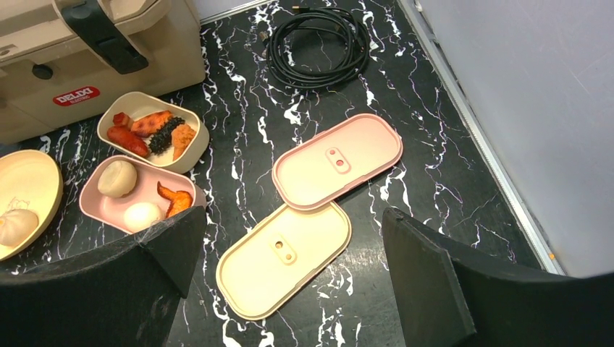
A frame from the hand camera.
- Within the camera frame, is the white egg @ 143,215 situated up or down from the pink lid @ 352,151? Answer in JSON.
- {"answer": "down"}
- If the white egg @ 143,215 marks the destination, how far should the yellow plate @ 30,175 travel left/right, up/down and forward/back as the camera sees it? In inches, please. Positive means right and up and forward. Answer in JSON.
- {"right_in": 10.4, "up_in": -2.2, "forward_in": -4.7}
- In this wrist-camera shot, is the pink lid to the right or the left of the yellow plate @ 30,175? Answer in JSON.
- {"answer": "right"}
